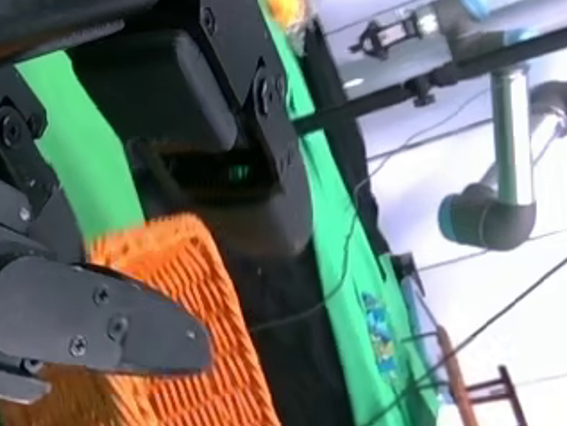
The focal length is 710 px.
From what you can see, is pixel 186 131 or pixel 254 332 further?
pixel 254 332

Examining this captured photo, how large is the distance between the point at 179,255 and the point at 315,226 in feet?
1.675

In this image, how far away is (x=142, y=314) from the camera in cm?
12.8

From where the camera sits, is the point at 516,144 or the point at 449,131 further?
the point at 449,131

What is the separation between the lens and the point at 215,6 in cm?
11.3

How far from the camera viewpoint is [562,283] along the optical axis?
2.028 metres

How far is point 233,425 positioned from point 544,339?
1.789m

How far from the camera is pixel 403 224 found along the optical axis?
2.078 m

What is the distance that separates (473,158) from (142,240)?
1.795 m

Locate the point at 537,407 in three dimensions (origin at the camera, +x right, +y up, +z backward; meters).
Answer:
(0.702, -0.543, -2.090)

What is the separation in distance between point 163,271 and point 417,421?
2.832 feet

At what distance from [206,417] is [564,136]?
1552mm

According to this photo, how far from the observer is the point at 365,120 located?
2.045m

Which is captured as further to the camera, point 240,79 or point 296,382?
point 296,382

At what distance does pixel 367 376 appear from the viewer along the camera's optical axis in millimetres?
943

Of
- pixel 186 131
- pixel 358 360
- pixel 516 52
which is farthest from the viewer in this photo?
pixel 358 360

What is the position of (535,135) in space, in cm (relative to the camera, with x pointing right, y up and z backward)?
(58.1, 18.3, -172.7)

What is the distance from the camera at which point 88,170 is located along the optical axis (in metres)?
0.480

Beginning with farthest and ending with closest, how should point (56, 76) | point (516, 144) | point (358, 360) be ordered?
point (516, 144)
point (358, 360)
point (56, 76)

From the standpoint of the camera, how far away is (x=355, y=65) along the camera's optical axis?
172.4cm

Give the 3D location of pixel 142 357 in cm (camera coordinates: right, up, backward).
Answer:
(-2.6, -2.7, -12.9)

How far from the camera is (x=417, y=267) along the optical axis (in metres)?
2.099

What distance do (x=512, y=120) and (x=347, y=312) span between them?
27.69 inches
